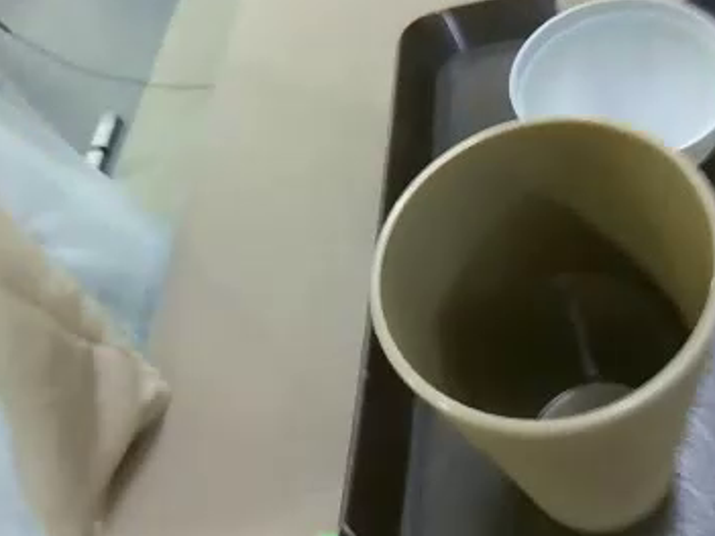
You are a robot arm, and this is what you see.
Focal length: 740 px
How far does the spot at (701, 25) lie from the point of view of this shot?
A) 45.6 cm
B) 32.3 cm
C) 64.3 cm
B) 32.3 cm

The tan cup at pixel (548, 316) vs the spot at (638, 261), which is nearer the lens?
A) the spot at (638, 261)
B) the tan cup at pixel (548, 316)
A) the spot at (638, 261)

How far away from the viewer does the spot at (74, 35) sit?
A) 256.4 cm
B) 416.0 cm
A) 256.4 cm

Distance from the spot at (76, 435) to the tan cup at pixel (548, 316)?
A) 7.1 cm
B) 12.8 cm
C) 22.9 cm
C) 22.9 cm

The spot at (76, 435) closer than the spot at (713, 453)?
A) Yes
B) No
B) No

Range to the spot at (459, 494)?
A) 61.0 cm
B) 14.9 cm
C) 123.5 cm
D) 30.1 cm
D) 30.1 cm

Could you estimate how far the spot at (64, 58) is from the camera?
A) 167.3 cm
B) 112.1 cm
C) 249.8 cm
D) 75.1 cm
C) 249.8 cm

